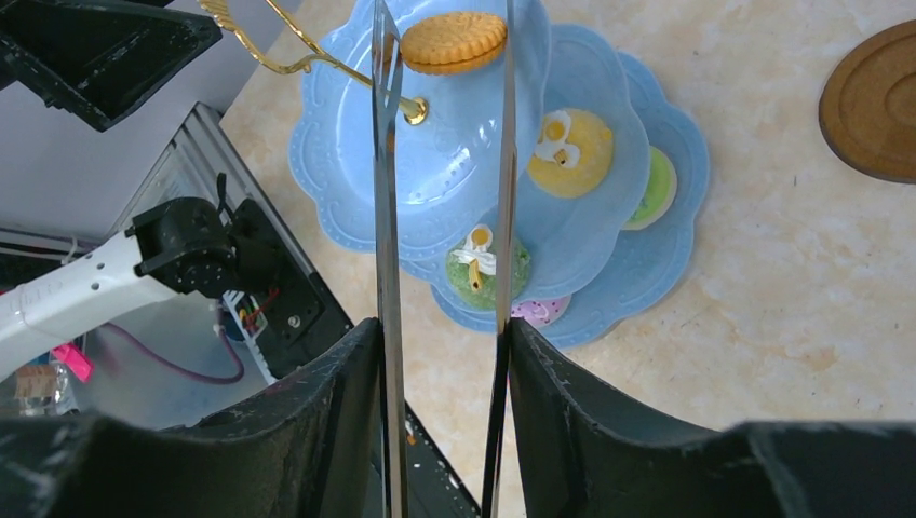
the brown coaster at <875, 104> sideways distance from gripper ... 0.285 metres to the right
sideways offset of the orange biscuit at <453, 40> from fingertips ... 0.002 metres to the right
end effector to the orange biscuit at <453, 40> axial ... 0.107 metres
gripper tip distance to the blue tiered stand at <454, 152> ... 0.104 metres
